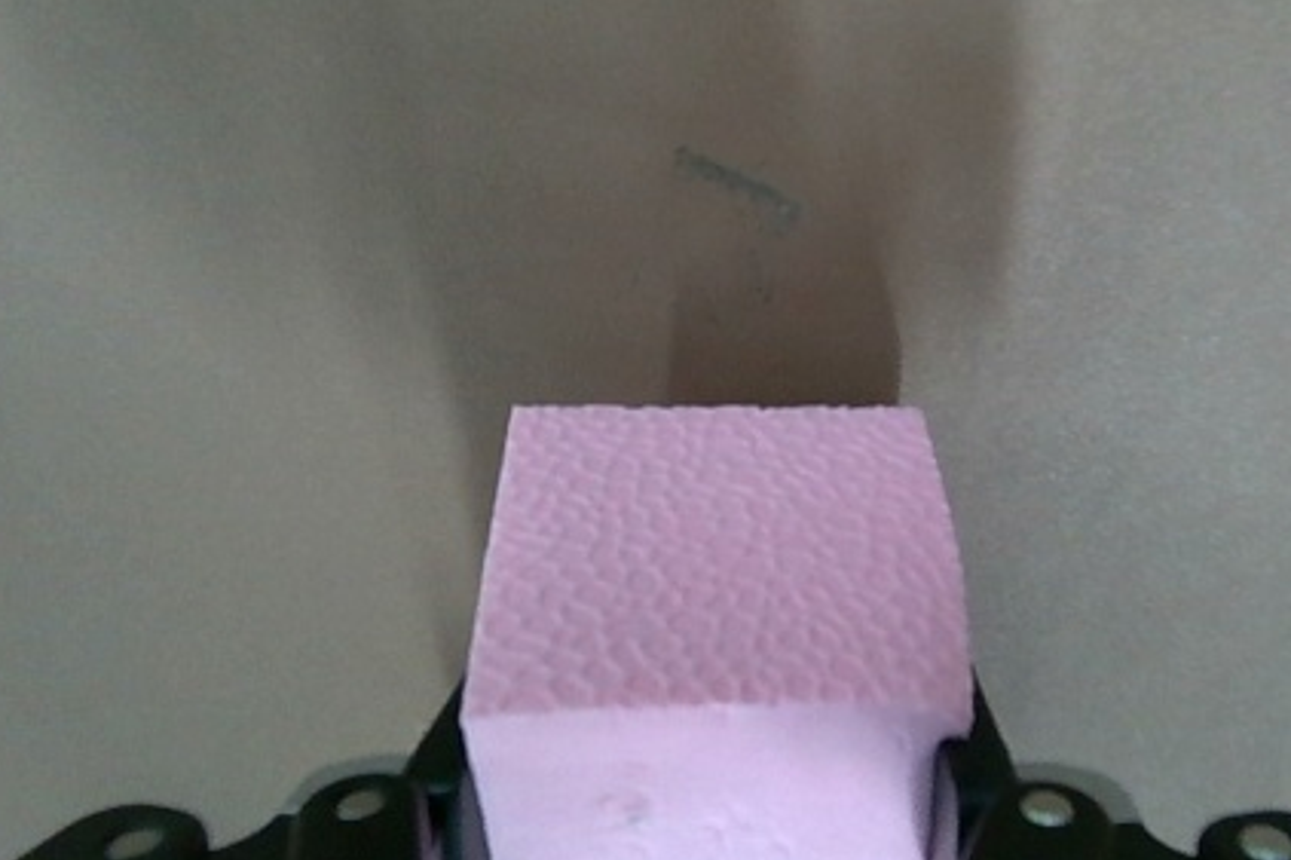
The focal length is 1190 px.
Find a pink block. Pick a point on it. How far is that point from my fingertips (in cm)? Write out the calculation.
Where the fingertips would meet: pixel (724, 749), depth ≈ 16.4 cm
Pink block: pixel (723, 671), depth ≈ 12.6 cm
Ahead = object depth − fingertip depth = 12.6 − 16.4 = -3.8 cm
Right of the fingertips ≈ 0.2 cm
Down from the fingertips ≈ -2.3 cm
Distance = √(ahead² + right² + down²) = √((-3.8)² + 0.2² + (-2.3)²) = 4.4 cm
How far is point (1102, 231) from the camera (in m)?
0.176
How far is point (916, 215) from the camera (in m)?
0.177
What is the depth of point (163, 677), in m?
0.217
